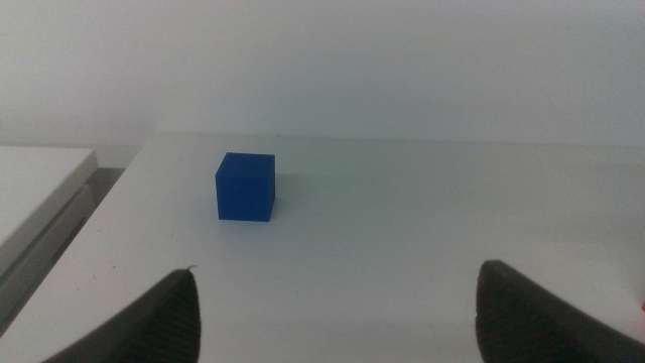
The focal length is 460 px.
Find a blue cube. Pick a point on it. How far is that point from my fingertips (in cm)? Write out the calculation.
Where the fingertips would meet: pixel (341, 293), depth ≈ 11.9 cm
Blue cube: pixel (244, 187), depth ≈ 43.6 cm
Forward = object depth − fingertip depth = 43.6 − 11.9 = 31.7 cm
Right of the fingertips ≈ -8.3 cm
Down from the fingertips ≈ -2.5 cm
Straight-line distance = √(forward² + right² + down²) = √(31.7² + (-8.3)² + (-2.5)²) = 32.9 cm
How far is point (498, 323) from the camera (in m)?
0.105
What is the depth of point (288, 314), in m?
0.351
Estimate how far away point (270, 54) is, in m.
0.584
